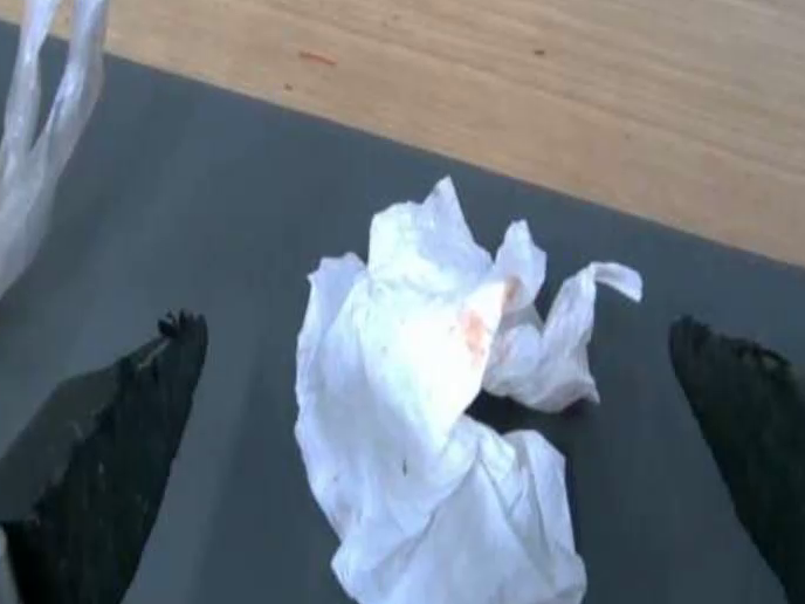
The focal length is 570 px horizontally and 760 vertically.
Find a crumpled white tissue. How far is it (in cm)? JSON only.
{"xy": [447, 465], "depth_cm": 11.1}
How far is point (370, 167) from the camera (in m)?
0.166
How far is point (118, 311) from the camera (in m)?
0.139
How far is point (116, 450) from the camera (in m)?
0.088
